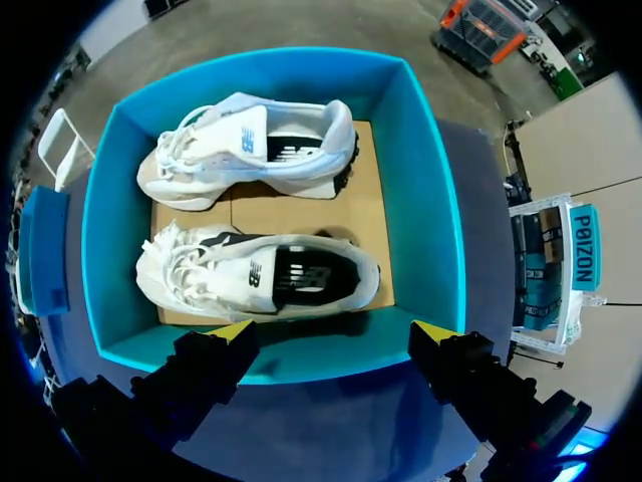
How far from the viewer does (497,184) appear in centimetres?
34.2

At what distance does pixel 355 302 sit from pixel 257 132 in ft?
0.549

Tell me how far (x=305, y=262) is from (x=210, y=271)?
99 mm

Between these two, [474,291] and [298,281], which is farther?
[474,291]

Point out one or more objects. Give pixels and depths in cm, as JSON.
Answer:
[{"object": "back shoe", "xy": [255, 145], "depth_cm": 16.3}]

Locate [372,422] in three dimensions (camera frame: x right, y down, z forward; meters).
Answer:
(0.065, 0.302, 0.268)

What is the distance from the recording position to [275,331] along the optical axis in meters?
0.215

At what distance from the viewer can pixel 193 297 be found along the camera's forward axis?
147 mm

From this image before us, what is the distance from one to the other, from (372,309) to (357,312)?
0.021 meters

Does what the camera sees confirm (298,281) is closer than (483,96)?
Yes

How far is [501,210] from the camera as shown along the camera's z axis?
338 millimetres

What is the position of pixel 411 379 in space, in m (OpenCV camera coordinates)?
(0.127, 0.218, 0.283)

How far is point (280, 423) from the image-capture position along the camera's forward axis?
0.803 feet

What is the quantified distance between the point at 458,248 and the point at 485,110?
2.342 m

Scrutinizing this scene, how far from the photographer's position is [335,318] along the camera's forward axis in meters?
0.248

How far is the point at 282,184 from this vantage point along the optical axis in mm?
239

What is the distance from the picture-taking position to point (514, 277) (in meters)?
0.335

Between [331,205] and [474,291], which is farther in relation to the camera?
[474,291]
